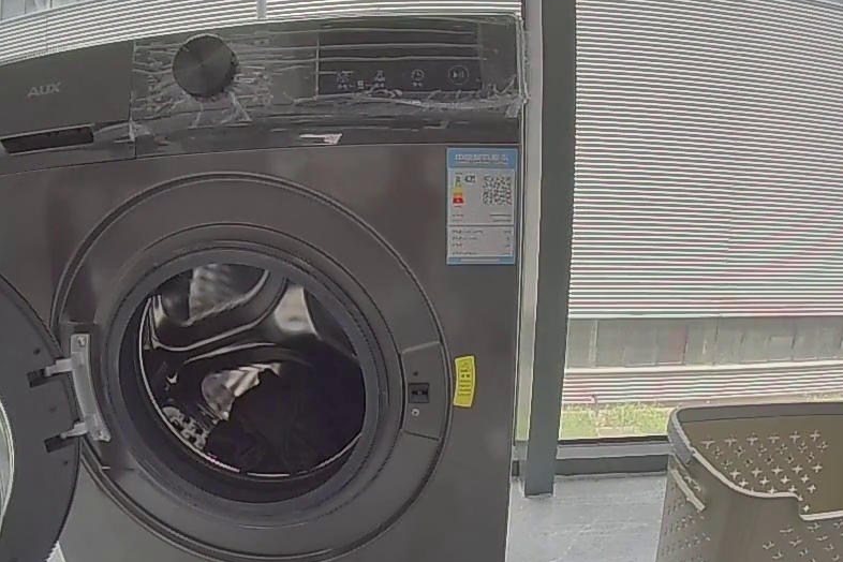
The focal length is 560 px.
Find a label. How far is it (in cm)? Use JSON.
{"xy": [478, 174], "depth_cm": 50.2}
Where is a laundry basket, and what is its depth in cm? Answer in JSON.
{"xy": [793, 517], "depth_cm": 54.7}
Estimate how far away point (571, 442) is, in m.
1.27
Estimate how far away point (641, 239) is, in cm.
114.0
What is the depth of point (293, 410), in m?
0.67
